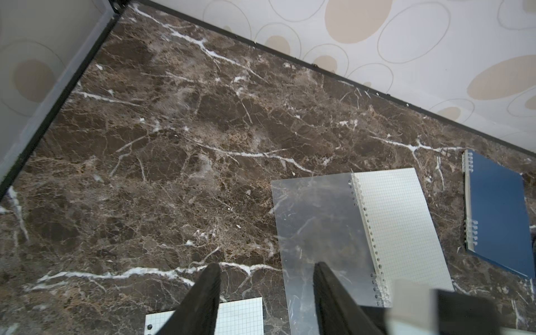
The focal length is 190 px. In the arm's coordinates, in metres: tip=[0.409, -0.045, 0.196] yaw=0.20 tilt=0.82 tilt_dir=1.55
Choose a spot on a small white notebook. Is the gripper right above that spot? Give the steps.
Small white notebook: at (406, 251)
Spot straight below the gripper: (235, 248)
Gap right in the picture ~ 0.296 m
Gap up in the picture ~ -0.010 m
Picture right, in the arm's axes = (cos(yaw), sin(yaw)) = (cos(0.20), sin(0.20)) = (0.980, 0.199)
Picture up, in the arm's axes = (-sin(yaw), cos(yaw)) = (-0.199, 0.980)
Move = gap right * picture right + gap up * picture up = 0.296 * (0.980, 0.199) + (-0.010) * (-0.199, 0.980) = (0.292, 0.049) m
Goal = tip + move = (0.409, -0.045) + (0.292, 0.049) = (0.701, 0.004) m
Length of the move = sqrt(0.292**2 + 0.049**2) = 0.296 m
Lined up (within 0.02 m)? 0.296 >= 0.02, so no
